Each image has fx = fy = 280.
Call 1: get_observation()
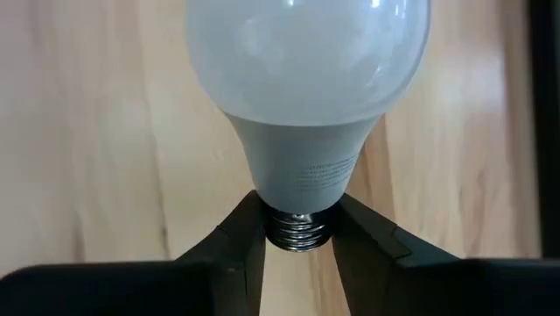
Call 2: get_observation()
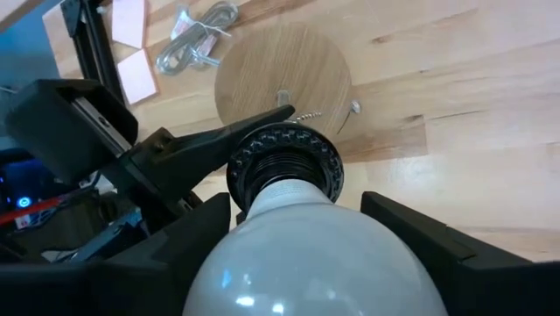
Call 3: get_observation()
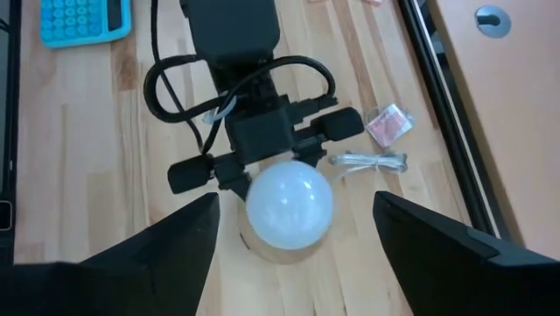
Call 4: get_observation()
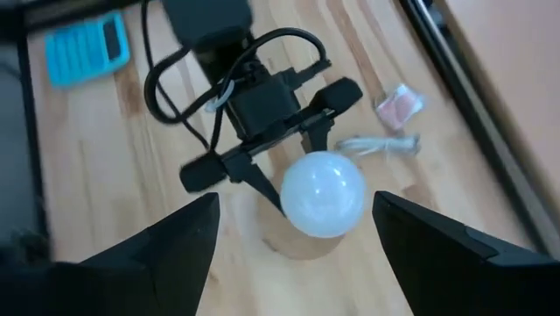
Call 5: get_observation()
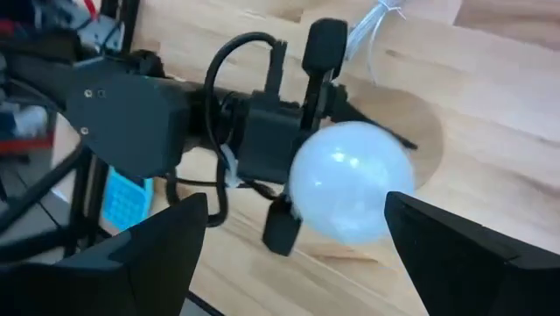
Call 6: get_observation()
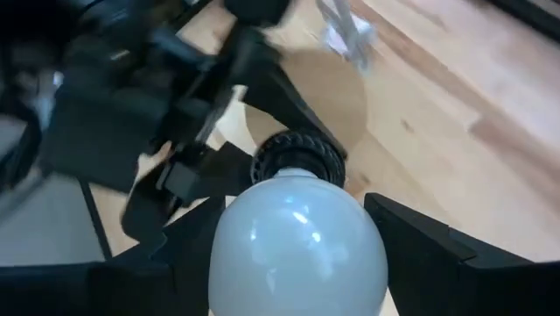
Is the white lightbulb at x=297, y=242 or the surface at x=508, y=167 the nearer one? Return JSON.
{"value": "white lightbulb at x=297, y=242"}
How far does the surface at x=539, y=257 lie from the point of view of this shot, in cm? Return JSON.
{"value_cm": 31.9}
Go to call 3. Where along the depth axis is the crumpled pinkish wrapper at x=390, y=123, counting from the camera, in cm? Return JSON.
{"value_cm": 51.4}
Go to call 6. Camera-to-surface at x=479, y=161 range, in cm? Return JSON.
{"value_cm": 36.5}
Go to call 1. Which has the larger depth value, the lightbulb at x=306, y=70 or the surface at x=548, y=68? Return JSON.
{"value": "surface at x=548, y=68"}
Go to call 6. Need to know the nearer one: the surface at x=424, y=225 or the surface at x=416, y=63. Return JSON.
{"value": "surface at x=424, y=225"}
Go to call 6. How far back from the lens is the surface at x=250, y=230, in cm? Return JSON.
{"value_cm": 8.1}
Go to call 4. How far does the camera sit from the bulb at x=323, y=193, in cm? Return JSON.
{"value_cm": 18.2}
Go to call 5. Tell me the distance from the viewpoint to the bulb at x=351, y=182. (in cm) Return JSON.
{"value_cm": 12.5}
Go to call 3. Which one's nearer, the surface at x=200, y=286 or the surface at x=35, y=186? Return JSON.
{"value": "surface at x=200, y=286"}
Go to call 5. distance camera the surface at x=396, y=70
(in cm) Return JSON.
{"value_cm": 37.6}
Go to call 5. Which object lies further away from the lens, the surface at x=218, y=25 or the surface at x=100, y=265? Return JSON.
{"value": "surface at x=218, y=25"}
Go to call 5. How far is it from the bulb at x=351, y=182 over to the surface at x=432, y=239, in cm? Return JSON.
{"value_cm": 4.7}
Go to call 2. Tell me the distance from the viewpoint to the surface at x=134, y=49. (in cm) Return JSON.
{"value_cm": 49.7}
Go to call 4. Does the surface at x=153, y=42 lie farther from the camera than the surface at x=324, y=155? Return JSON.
{"value": true}
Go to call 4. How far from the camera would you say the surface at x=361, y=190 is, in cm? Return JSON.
{"value_cm": 19.1}
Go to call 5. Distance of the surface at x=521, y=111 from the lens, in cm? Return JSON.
{"value_cm": 32.8}
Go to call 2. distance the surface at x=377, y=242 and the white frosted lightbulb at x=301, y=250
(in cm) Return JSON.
{"value_cm": 1.8}
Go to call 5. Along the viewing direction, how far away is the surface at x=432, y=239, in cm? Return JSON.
{"value_cm": 8.1}
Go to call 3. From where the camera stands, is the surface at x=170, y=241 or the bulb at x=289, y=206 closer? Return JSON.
{"value": "surface at x=170, y=241"}
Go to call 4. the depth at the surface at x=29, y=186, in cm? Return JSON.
{"value_cm": 49.8}
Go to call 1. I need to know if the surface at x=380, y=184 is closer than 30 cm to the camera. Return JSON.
{"value": true}
